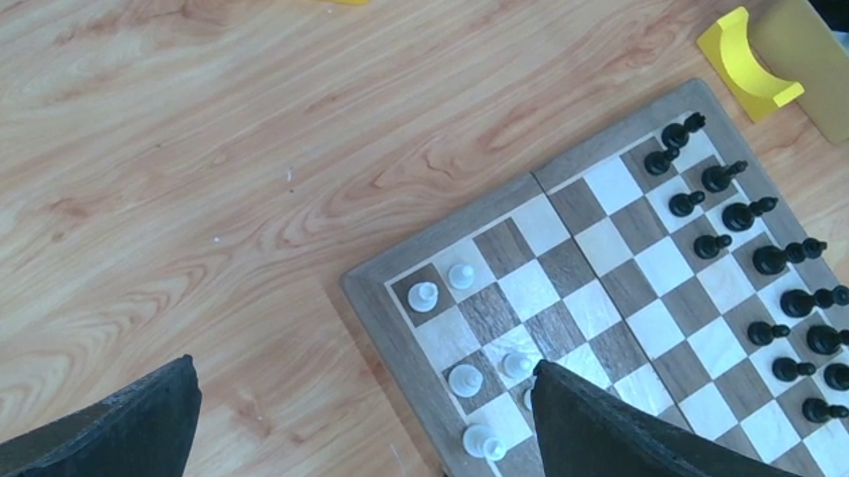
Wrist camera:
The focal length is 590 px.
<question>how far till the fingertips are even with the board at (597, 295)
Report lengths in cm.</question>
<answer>About 15.7 cm along the axis.</answer>
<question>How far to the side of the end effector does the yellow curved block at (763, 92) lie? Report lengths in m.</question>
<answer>From here, 0.277 m to the right.</answer>
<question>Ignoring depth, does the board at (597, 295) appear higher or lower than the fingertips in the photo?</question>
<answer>The board at (597, 295) is higher in the photo.</answer>
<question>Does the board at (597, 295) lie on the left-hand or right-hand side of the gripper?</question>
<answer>From what I can see, right.</answer>
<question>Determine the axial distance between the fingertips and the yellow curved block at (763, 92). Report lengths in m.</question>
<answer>0.293 m forward.</answer>
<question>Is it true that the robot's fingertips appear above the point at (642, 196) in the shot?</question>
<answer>No.</answer>
